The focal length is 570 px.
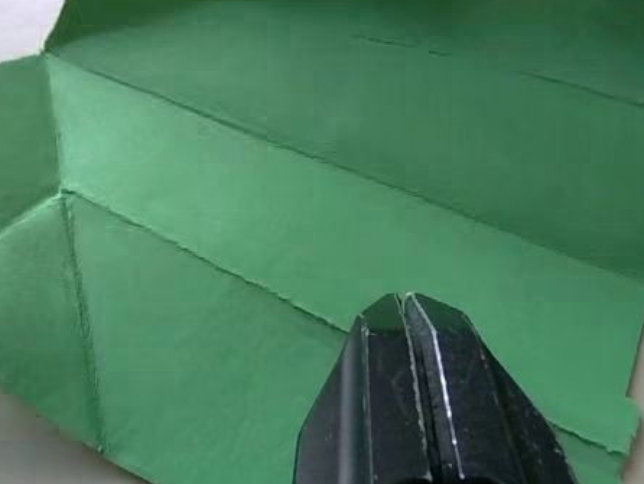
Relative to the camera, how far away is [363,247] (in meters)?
0.113

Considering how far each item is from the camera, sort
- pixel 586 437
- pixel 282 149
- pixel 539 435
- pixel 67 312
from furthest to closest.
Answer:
pixel 282 149 → pixel 67 312 → pixel 586 437 → pixel 539 435

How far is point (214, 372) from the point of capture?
9.9cm

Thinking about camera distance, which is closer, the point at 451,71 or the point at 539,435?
the point at 539,435

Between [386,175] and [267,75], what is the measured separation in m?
0.043

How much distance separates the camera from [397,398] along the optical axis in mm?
63

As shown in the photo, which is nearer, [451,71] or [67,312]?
[67,312]

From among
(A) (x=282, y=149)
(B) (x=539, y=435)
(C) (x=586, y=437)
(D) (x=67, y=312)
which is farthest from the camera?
(A) (x=282, y=149)

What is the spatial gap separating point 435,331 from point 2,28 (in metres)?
0.153

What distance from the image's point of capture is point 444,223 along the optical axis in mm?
116

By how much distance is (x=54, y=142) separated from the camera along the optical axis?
13.5 centimetres

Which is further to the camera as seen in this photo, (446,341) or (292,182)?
(292,182)

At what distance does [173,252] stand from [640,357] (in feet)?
0.292

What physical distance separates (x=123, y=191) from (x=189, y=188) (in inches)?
0.57

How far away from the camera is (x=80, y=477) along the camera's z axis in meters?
0.093

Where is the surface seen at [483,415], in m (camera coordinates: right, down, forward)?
(0.018, 0.019, 0.061)

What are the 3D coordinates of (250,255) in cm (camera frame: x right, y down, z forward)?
(-1.4, 0.3, 11.3)

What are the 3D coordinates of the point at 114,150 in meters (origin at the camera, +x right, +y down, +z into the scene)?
(-0.047, -0.021, 0.134)

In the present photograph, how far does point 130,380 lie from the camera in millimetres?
99

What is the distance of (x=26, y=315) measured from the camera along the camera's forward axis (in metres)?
0.107

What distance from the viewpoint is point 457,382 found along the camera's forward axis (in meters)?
0.064

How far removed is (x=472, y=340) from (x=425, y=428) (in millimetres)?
15

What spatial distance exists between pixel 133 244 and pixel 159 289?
1.3cm
